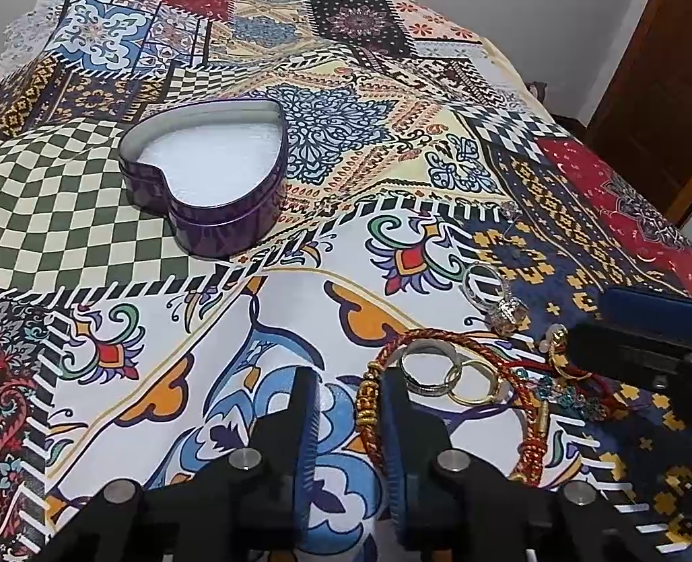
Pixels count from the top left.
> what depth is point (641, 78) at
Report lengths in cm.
Approximately 142.4 centimetres.
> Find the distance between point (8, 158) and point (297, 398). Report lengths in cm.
Approximately 26.9 centimetres.
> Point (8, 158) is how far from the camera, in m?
Approximately 0.205 metres.
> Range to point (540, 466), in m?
Approximately 0.109 metres.
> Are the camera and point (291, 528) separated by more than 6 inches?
No.
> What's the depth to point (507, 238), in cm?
Approximately 19.8 centimetres.
